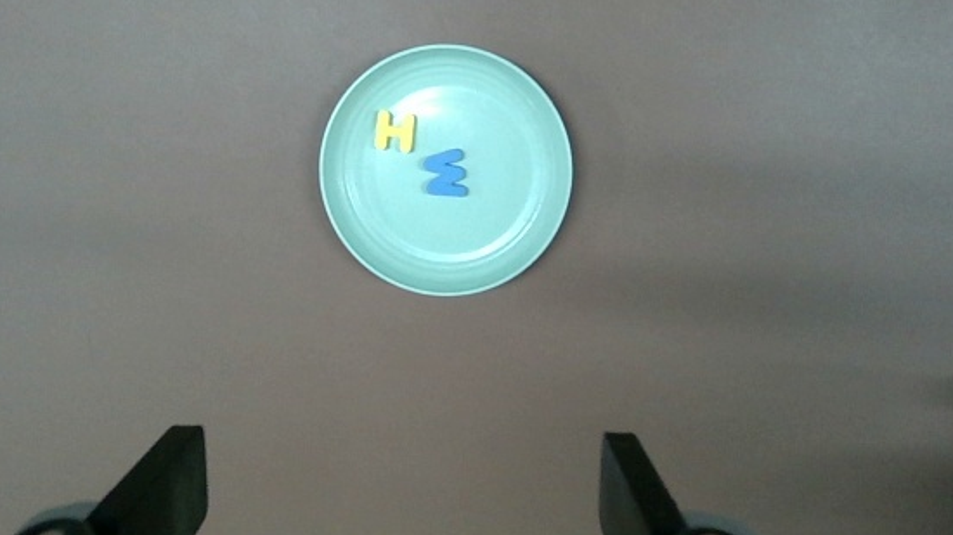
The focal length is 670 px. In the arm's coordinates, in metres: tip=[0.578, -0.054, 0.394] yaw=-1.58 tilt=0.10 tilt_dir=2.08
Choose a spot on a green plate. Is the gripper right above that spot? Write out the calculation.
Green plate: pixel (494, 239)
Going straight down, the gripper lands at: (477, 221)
Offset right in the image ≈ 0.014 m
Offset up in the image ≈ -0.015 m
Image right, in the arm's axes = (cos(yaw), sin(yaw)) = (cos(-1.58), sin(-1.58)) = (-0.009, -1.000)
Image up, in the arm's axes = (-sin(yaw), cos(yaw)) = (1.000, -0.009)
Move = offset right × image right + offset up × image up = 0.014 × (-0.009, -1.000) + (-0.015) × (1.000, -0.009) = (-0.015, -0.014) m
Target = tip + move = (0.578, -0.054) + (-0.015, -0.014) = (0.563, -0.068) m
Distance to move = √((-0.015)² + (-0.014)²) = 0.021 m
Lined up (within 0.02 m)? 0.021 ≥ 0.02, so no
